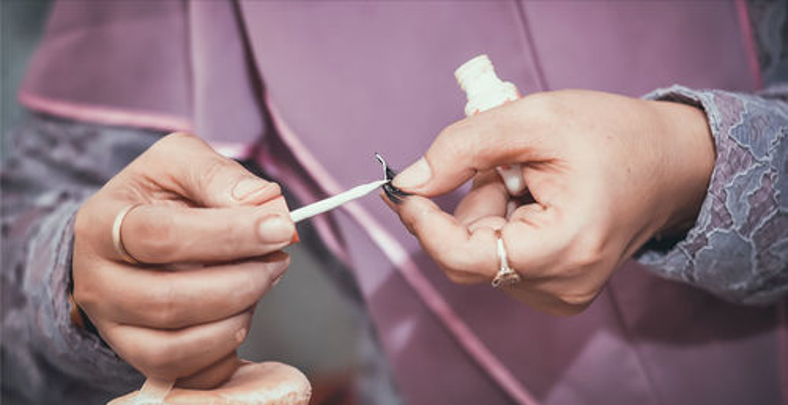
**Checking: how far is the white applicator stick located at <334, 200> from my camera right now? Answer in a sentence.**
From the viewpoint of this photo, the white applicator stick located at <334, 200> is 27.9 centimeters away.

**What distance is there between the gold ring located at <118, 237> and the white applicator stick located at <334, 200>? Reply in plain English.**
Straight-line distance, the gold ring located at <118, 237> to the white applicator stick located at <334, 200>: 8.4 centimeters.

